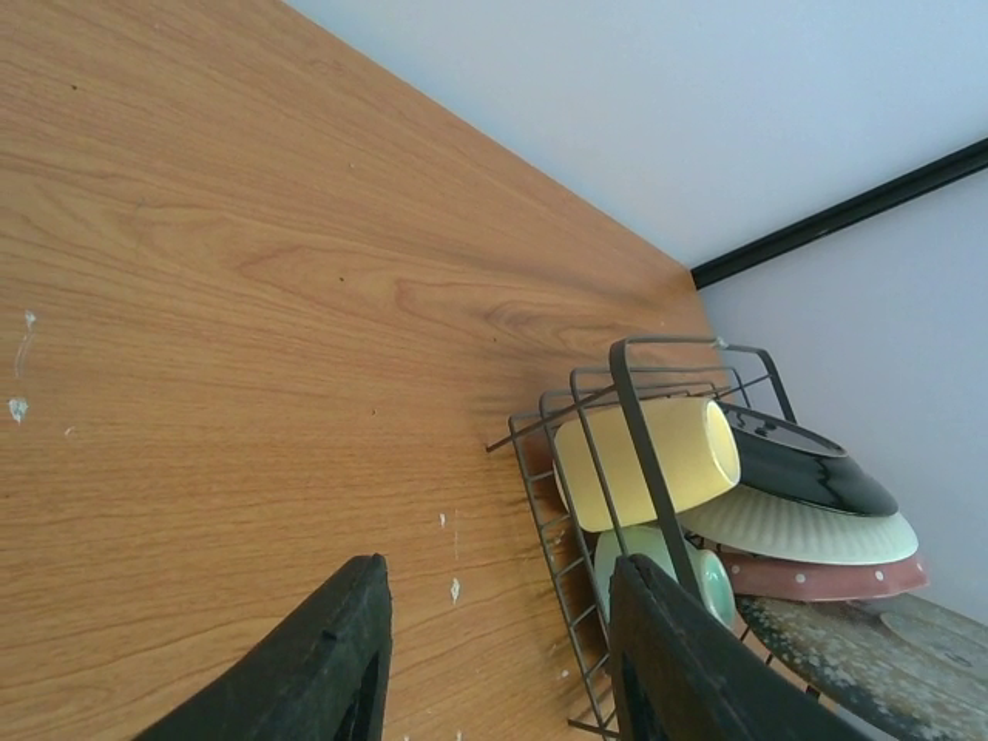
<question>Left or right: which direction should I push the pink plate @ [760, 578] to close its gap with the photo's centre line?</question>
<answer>Left.</answer>
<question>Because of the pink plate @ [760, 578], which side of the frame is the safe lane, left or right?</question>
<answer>Left.</answer>
